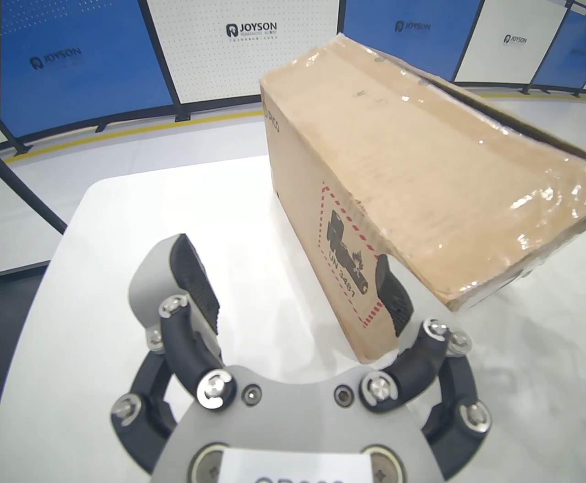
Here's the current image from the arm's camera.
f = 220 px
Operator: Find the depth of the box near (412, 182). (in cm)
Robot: 12.6 cm
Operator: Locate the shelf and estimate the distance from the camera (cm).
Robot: not found
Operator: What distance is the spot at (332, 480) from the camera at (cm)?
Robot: 4.1 cm
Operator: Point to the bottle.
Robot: not in this picture
